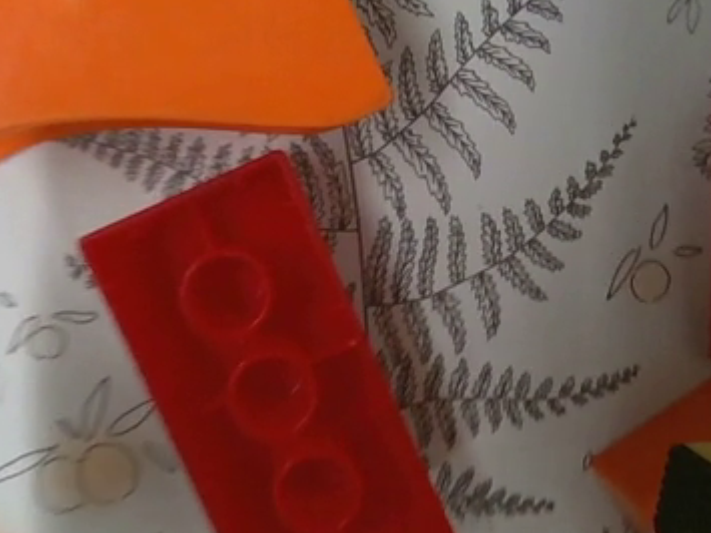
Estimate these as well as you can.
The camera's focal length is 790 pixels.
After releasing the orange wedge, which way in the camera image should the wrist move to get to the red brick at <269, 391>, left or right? right
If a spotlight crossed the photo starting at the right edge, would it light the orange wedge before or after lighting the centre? after
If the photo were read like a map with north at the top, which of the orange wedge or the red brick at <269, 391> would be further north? the orange wedge
